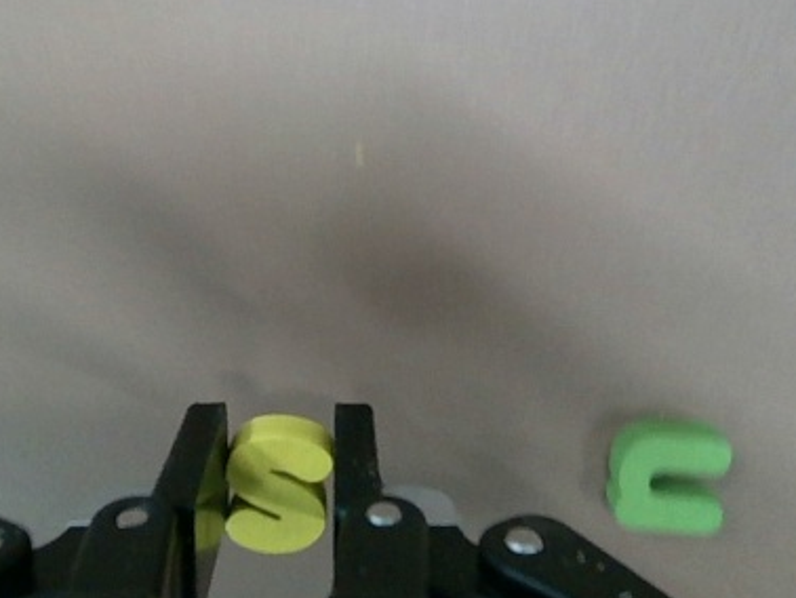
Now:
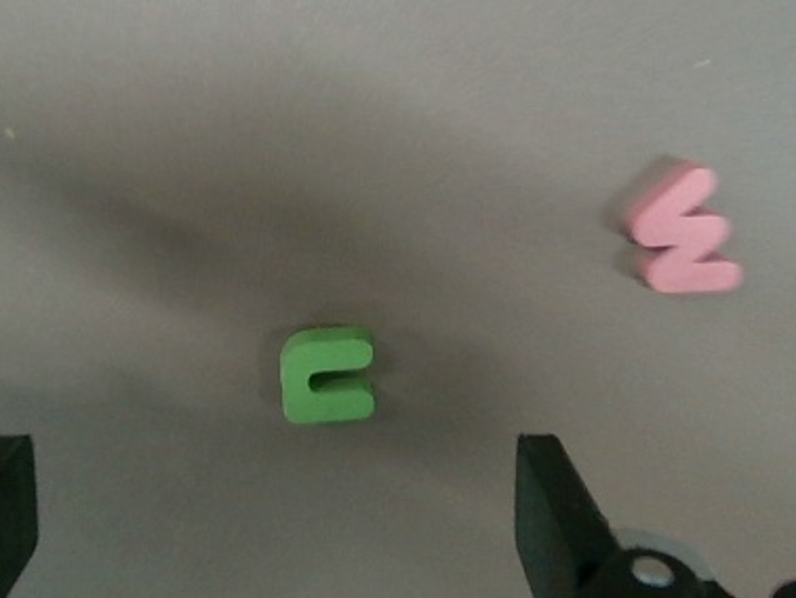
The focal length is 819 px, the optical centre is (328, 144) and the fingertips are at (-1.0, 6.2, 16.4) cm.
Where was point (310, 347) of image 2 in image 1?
[656, 439]
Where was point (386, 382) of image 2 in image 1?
[726, 496]
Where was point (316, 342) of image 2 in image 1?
[663, 435]
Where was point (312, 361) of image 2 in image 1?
[658, 455]
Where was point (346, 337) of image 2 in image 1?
[699, 437]
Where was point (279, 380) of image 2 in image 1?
[609, 470]
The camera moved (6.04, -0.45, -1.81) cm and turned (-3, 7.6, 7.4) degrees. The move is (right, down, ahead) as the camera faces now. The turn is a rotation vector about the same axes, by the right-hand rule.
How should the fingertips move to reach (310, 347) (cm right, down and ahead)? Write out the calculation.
In image 1: (656, 439)
Lens distortion: small
With the camera's turn undone = (656, 439) rotated by (3, -7.6, -7.4) degrees = (562, 345)
Disparity in x = 562 - 310 = 252 px
Pixels from centre = 562 - 328 = 234 px
Depth = (focal length * move right - pixels from centre * move ahead) / disparity = (819 * 6.04 - 234 * (-1.81)) / 252 = (4946.76 - (-423.54)) / 252 = 5370.3 / 252 = 21.3 cm
Right of the camera = (x - centre x) * depth / focal length = (310 - 328) * 21.3 / 819 = -0.5 cm
Down from the camera = (y - centre y) * depth / focal length = (347 - 144) * 21.3 / 819 = 5.3 cm
From the fingertips = (right, down, depth) - fingertips = (-0.5, 5.3, 21.3) - (-1.0, 6.2, 16.4) = (0.5, -0.9, 4.9) cm
Would the fingertips close on that exact spot? no
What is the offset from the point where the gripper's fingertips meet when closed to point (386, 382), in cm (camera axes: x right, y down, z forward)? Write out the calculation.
In image 1: (726, 496)
Lens distortion: small
With the camera's turn undone = (726, 496) rotated by (3, -7.6, -7.4) degrees = (629, 386)
Disparity in x = 629 - 386 = 243 px
Pixels from centre = 629 - 328 = 301 px
Depth = (focal length * move right - pixels from centre * move ahead) / disparity = (819 * 6.04 - 301 * (-1.81)) / 243 = (4946.76 - (-544.81)) / 243 = 5491.57 / 243 = 22.6 cm
Right of the camera = (x - centre x) * depth / focal length = (386 - 328) * 22.6 / 819 = 1.6 cm
Down from the camera = (y - centre y) * depth / focal length = (382 - 144) * 22.6 / 819 = 6.6 cm
From the fingertips = (right, down, depth) - fingertips = (1.6, 6.6, 22.6) - (-1.0, 6.2, 16.4) = (2.6, 0.4, 6.2) cm
Would the fingertips close on that exact spot? no
